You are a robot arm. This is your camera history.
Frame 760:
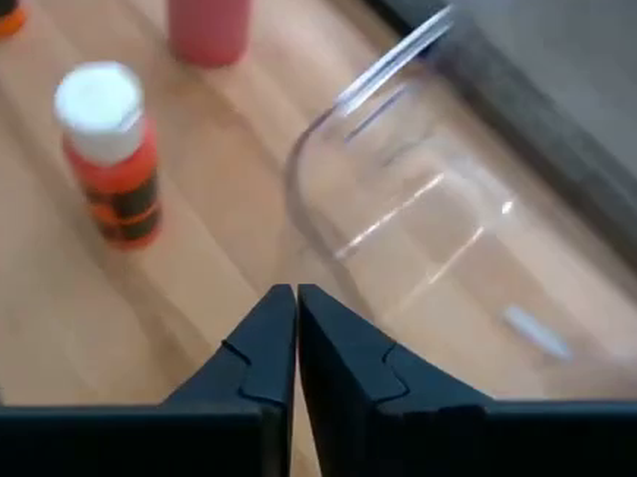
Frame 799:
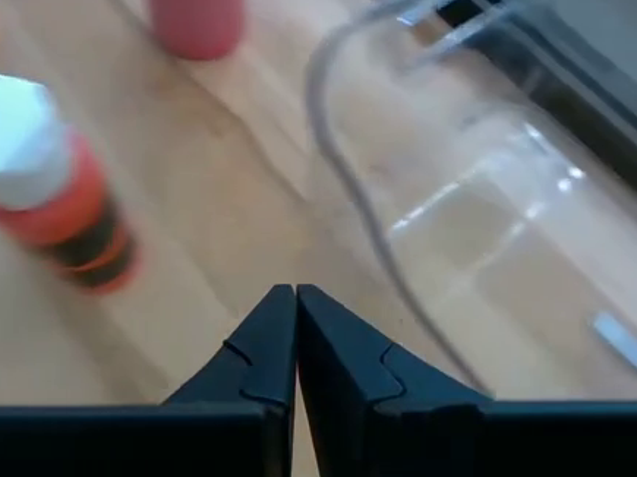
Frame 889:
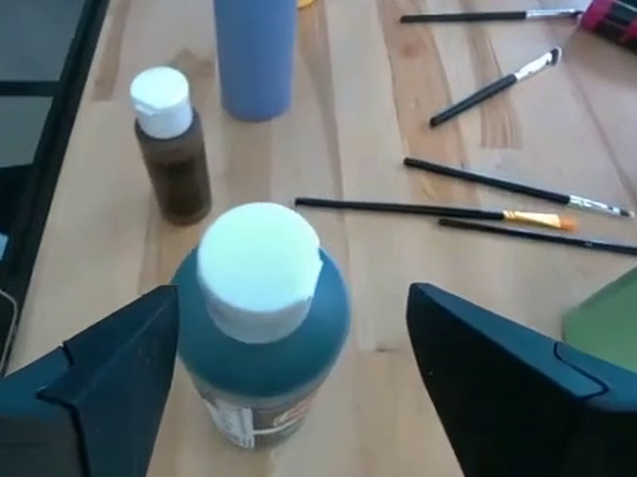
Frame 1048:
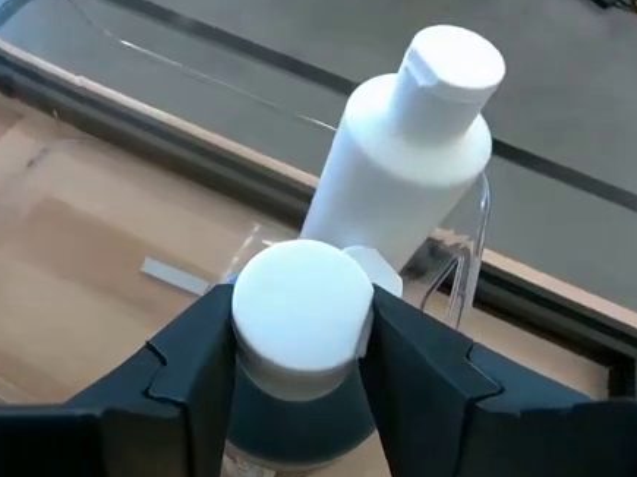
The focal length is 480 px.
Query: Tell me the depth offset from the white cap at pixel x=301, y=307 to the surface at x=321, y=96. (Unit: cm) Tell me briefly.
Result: Roughly 149.7 cm farther from the camera.
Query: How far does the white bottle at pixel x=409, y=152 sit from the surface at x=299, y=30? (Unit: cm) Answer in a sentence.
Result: The distance is about 176.4 cm.
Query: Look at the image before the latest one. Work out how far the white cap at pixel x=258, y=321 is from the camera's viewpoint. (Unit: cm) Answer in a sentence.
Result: The white cap at pixel x=258, y=321 sits about 10.2 cm away.
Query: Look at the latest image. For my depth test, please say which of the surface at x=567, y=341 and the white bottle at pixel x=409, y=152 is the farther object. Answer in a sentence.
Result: The surface at x=567, y=341 sits farther back.
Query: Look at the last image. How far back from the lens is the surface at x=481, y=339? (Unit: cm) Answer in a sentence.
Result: I'd say 28.3 cm.
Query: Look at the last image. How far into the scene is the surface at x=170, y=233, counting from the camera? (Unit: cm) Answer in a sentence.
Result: The depth is 27.4 cm.
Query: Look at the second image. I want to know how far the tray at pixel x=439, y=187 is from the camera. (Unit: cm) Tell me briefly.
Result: Roughly 22.6 cm from the viewpoint.
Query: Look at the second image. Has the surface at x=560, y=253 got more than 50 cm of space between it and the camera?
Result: no
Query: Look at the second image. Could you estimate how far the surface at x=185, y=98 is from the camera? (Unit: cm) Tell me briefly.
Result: About 22.3 cm from the camera.
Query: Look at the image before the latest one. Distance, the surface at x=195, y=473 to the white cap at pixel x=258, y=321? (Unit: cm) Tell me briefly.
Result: Approximately 15.8 cm.
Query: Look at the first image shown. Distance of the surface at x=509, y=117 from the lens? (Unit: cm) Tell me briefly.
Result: Estimated at 30.4 cm.
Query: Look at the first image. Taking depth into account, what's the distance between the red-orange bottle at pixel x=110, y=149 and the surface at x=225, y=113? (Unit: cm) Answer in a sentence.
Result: I get 12.7 cm.
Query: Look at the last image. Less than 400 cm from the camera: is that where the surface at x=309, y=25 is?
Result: yes
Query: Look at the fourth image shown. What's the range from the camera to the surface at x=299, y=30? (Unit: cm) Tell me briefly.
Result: Roughly 174.2 cm from the viewpoint.
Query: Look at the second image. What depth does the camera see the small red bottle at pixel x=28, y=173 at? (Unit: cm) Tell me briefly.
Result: Somewhere near 10.1 cm.
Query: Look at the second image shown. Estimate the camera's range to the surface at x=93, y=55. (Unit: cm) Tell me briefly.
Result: Around 22.4 cm.
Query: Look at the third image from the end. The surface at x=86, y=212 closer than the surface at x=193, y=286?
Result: yes
